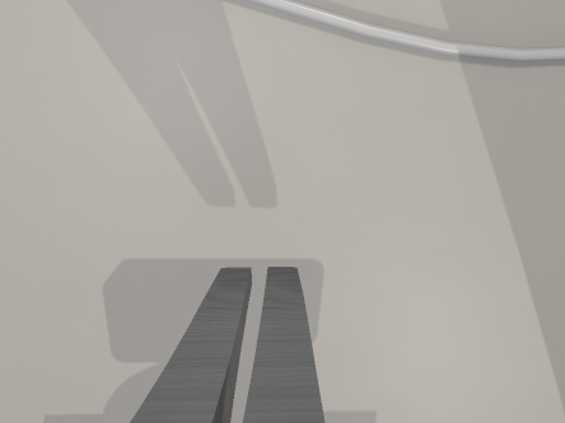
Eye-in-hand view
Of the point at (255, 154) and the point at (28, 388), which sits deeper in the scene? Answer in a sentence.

The farther one is the point at (28, 388).

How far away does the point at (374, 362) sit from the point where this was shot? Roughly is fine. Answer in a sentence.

I'd say 13 cm.

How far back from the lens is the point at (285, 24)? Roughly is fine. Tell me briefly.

Looks like 9 cm.

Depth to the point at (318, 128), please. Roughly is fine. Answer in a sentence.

Its depth is about 10 cm.

